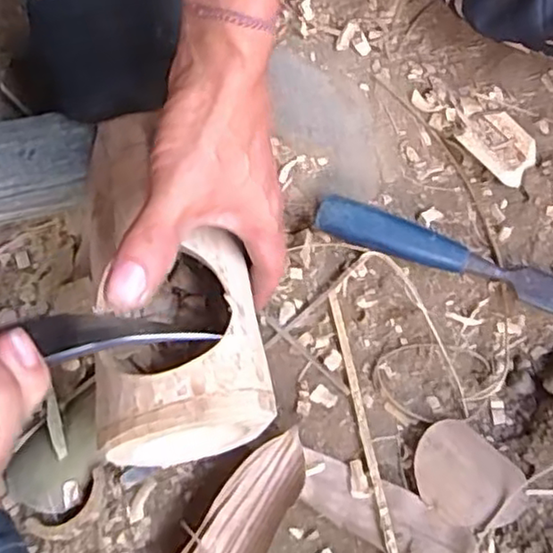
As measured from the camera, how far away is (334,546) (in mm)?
364

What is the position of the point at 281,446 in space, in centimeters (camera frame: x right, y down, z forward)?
(0.5, 9.2, 37.3)

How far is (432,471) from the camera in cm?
36.4

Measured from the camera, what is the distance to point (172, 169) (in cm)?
29.5

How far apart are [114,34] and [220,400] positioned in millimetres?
210

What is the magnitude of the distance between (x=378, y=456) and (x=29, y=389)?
20.3 centimetres

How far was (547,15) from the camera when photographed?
1.298ft

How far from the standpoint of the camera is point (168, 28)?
14.79 inches

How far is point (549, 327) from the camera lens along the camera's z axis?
40.2 centimetres

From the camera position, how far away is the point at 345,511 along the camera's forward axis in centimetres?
36.7

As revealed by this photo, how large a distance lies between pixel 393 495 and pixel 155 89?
0.859 feet

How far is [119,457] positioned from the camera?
1.113ft

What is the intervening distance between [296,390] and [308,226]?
0.110m

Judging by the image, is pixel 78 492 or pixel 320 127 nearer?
pixel 78 492

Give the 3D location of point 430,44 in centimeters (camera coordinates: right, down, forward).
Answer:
(12.1, -18.3, 48.4)

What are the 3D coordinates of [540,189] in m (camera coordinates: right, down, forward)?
(0.184, -0.060, 0.425)

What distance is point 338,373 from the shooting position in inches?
15.77

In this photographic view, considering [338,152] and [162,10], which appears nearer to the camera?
[162,10]

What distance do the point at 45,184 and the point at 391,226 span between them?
0.675 ft

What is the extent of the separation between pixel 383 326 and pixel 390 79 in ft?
0.623
